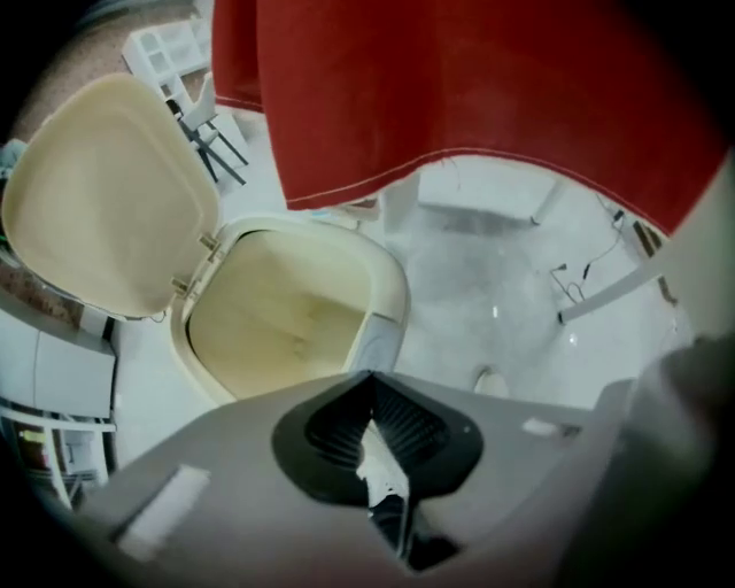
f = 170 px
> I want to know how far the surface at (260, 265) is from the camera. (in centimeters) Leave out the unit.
25
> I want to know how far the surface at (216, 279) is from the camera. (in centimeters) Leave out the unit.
19
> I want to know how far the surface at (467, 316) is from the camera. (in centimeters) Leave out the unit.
54
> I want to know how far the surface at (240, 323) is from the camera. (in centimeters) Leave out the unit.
24
